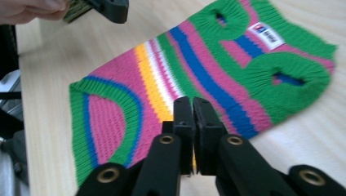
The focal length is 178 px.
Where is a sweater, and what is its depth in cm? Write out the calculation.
Position in the image: (228, 69)
Edges: (74, 153), (306, 30)
Size in pixels = sqrt((306 - 74)^2 + (153 - 30)^2) = 263 px
Real size: about 27.1 cm
Distance = focal length * real size / size in pixels = 178 * 27.1 / 263 = 18.3 cm
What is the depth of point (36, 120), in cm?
23.5
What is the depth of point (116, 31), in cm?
27.3
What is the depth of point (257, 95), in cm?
15.5
